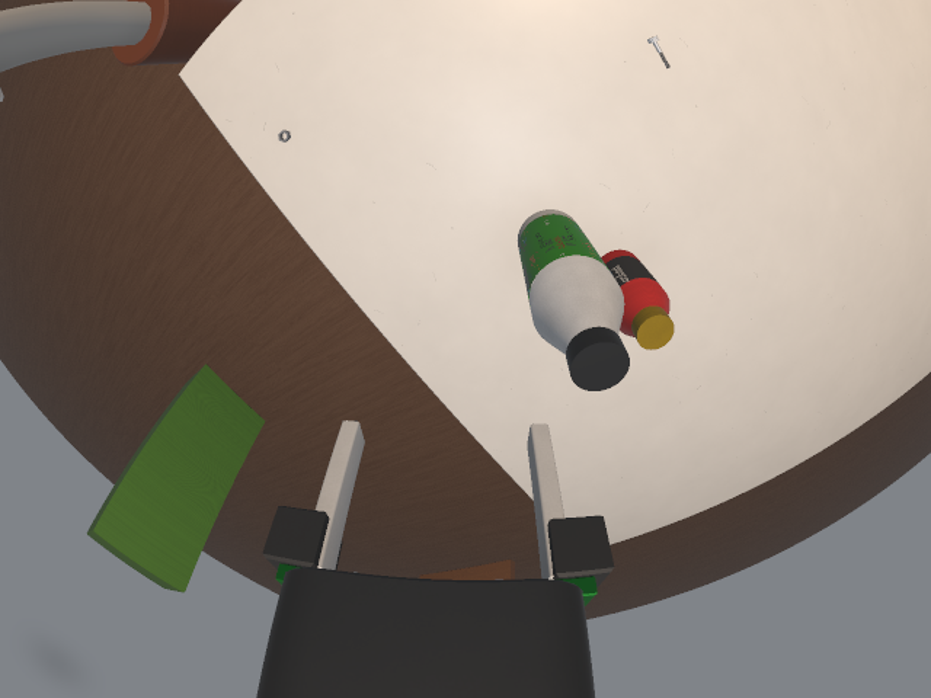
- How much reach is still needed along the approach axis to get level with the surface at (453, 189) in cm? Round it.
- about 22 centimeters
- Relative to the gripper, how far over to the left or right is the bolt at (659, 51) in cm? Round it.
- right: 16 centimeters
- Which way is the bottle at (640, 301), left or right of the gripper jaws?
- right
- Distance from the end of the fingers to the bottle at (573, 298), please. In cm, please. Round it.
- about 10 centimeters
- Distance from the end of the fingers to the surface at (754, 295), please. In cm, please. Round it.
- about 38 centimeters
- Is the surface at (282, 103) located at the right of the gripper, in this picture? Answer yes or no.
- no
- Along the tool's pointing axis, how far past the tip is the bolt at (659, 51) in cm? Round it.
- about 21 centimeters
